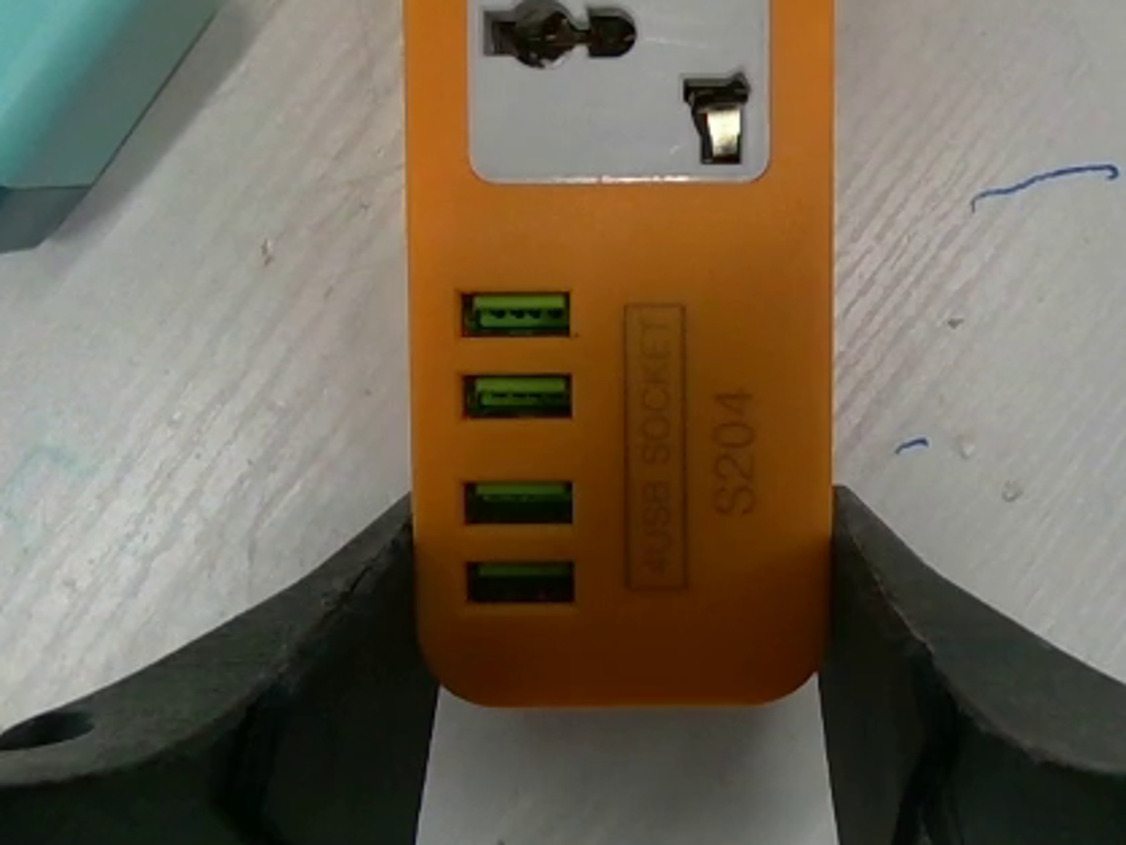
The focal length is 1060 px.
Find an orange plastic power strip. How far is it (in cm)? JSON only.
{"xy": [627, 333], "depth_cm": 12.0}
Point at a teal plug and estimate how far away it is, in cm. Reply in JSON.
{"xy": [4, 28], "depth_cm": 11.3}
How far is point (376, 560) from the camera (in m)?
0.11
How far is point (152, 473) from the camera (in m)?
0.15
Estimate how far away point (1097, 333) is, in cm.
16.1
